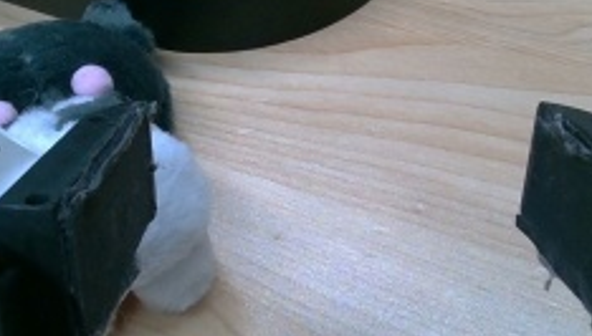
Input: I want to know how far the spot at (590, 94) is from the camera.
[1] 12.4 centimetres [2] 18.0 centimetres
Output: 2
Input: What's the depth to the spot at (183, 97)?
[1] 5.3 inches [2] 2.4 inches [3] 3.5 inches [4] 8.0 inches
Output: 4
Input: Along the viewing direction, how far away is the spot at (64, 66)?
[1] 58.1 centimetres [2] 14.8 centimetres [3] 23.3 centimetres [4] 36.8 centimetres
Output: 2
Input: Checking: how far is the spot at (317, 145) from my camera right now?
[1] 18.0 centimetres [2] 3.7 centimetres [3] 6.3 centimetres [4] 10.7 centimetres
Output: 1
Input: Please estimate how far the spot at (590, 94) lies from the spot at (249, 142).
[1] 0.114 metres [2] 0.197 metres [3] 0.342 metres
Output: 1
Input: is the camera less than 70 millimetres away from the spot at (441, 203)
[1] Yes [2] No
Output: 2
